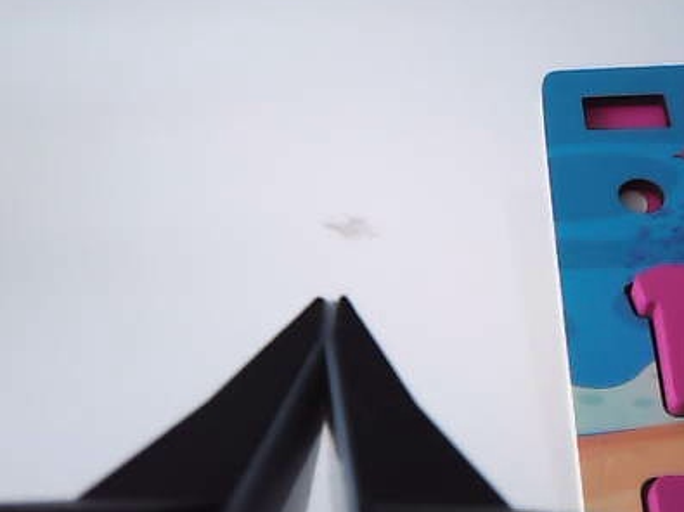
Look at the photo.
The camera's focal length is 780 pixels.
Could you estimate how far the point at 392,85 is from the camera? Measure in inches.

16.2 inches

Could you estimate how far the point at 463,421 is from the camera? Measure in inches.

9.7 inches

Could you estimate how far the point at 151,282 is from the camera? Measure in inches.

12.2 inches

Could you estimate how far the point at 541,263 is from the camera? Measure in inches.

11.6 inches

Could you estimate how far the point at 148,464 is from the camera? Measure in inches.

2.9 inches

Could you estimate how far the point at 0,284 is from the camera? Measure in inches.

12.5 inches

